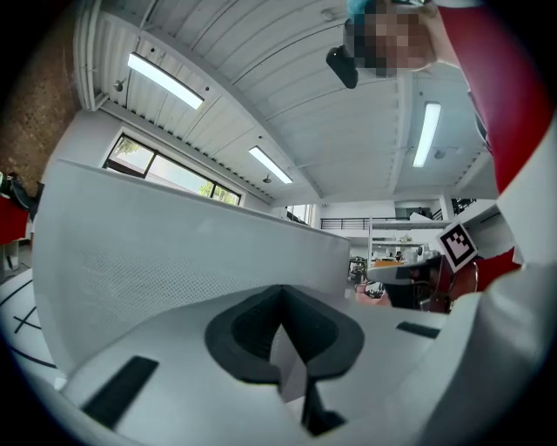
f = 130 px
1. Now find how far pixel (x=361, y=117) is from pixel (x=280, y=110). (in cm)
Roughly 115 cm.
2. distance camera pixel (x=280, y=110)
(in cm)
Roughly 153 cm.
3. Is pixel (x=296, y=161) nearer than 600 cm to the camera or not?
Yes.
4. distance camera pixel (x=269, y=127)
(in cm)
Roughly 178 cm.
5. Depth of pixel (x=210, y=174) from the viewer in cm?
Roughly 301 cm.
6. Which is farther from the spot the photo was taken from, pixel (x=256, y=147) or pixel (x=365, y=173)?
Pixel (x=365, y=173).
